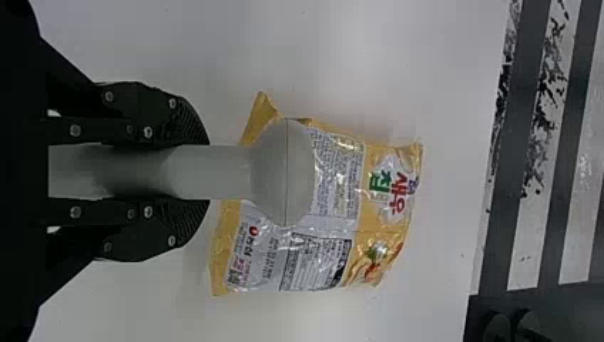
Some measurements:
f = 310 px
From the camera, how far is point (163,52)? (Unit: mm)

267 millimetres, roughly.

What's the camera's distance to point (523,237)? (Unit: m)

Its depth is about 2.065 metres.

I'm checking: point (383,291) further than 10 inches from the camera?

yes

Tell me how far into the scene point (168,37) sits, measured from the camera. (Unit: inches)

10.6 inches.

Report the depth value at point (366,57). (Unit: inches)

15.0 inches, roughly.

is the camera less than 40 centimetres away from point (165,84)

yes

